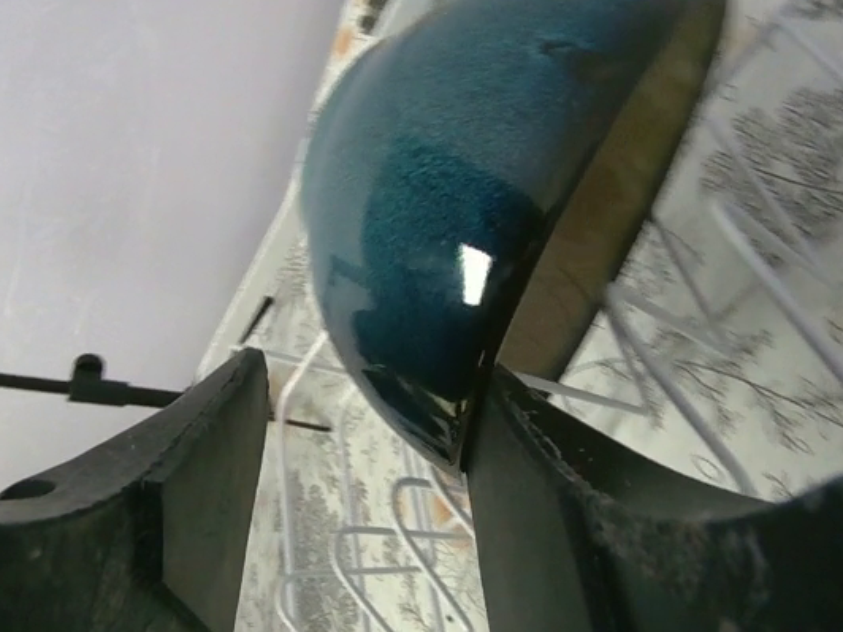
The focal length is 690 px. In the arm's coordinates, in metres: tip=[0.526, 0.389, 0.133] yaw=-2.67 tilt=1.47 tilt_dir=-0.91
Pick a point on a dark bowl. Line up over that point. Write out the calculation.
Dark bowl: at (504, 118)
Going straight down, the gripper lands at: (736, 427)
Error right in the image ≈ 0.061 m (as if seen from straight overhead; perspective puts the point's pixel left of the landing spot)
Error up in the image ≈ 0.020 m
Image right, in the arm's axes = (cos(yaw), sin(yaw)) = (cos(-2.67), sin(-2.67)) = (-0.891, -0.454)
Image up, in the arm's axes = (-sin(yaw), cos(yaw)) = (0.454, -0.891)
Move = error right × image right + error up × image up = 0.061 × (-0.891, -0.454) + 0.020 × (0.454, -0.891) = (-0.045, -0.046) m
New position = tip + move = (0.526, 0.389) + (-0.045, -0.046) = (0.481, 0.343) m
Distance to move = √((-0.045)² + (-0.046)²) = 0.064 m
Lined up already (within 0.02 m)? 0.064 ≥ 0.02, so no
